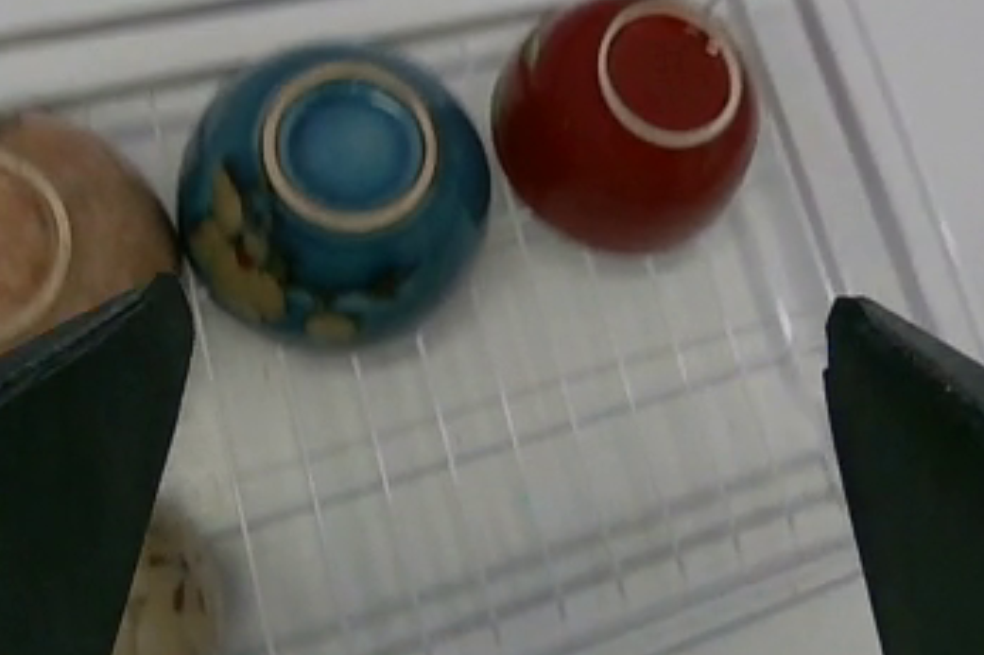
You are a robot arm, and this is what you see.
**Question:** If the image were rotated by two quarter turns, would the blue bowl at pixel (336, 168) sit on the left or right?
**Answer:** right

**Question:** Is the pixel column number of the tan bowl at pixel (165, 650) higher than that of the image's centre column?
**Answer:** no

